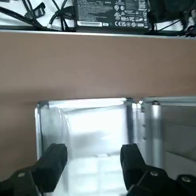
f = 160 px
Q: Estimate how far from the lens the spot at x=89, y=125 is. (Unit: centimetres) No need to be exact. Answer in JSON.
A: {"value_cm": 26}
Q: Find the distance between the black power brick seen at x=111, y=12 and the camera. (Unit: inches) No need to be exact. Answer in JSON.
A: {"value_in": 14}
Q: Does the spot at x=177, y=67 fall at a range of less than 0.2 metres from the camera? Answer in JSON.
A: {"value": false}
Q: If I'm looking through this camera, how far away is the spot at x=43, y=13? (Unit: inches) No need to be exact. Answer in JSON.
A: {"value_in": 14}
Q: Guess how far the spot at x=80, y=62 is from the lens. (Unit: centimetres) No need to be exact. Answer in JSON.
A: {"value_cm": 37}
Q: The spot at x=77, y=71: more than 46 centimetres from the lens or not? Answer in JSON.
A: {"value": false}
